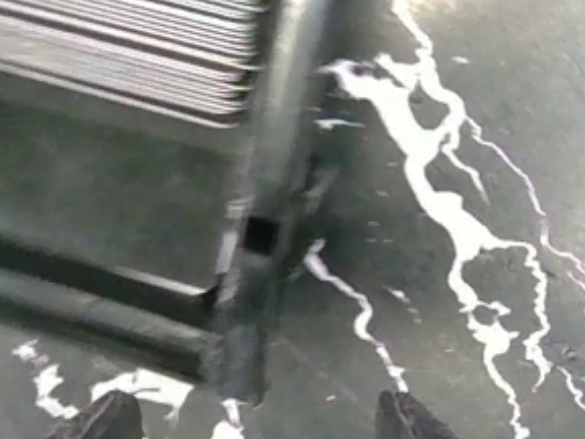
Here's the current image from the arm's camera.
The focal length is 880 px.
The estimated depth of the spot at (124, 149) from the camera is 23.9cm.
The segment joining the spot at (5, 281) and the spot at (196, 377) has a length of 5.3cm.
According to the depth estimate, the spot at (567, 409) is 24.3cm from the camera.
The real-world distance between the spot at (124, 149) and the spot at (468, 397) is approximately 11.7cm.
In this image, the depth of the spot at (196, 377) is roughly 21.6cm.
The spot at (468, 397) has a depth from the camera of 24.7cm.
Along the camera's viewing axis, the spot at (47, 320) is 21.7cm out.
